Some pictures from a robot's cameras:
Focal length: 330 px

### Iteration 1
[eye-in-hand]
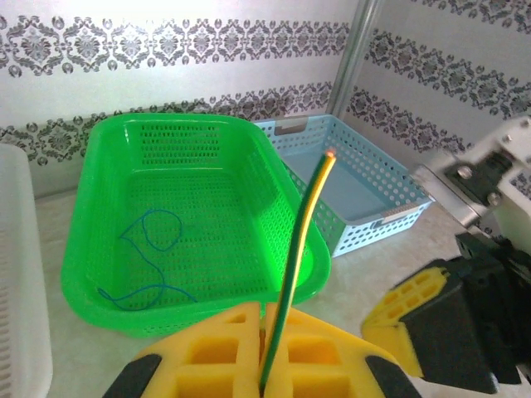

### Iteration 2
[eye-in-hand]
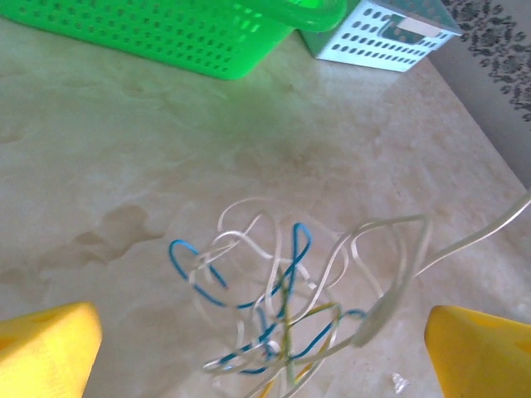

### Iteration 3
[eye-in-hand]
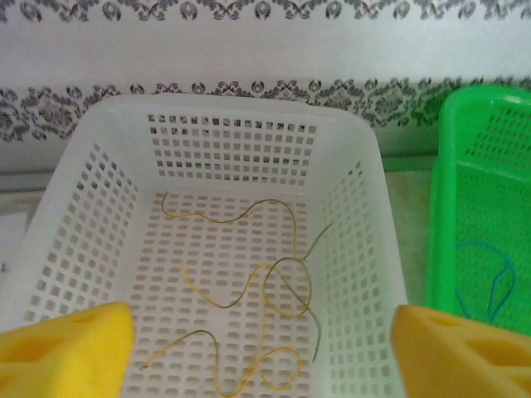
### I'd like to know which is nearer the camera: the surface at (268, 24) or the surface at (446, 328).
The surface at (446, 328), it seems.

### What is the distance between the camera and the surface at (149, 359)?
Somewhere near 28.0 centimeters.

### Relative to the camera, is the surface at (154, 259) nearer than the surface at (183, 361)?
no

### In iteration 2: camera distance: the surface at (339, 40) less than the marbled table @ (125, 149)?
no

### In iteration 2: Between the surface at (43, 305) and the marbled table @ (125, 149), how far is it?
Just about 9.9 centimeters.

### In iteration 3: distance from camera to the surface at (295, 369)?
The surface at (295, 369) sits about 28.2 centimeters away.

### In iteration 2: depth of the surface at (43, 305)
15.0 centimeters or so.

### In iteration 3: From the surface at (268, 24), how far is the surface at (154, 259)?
They're about 24.2 centimeters apart.

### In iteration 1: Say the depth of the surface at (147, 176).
The depth is 55.5 centimeters.

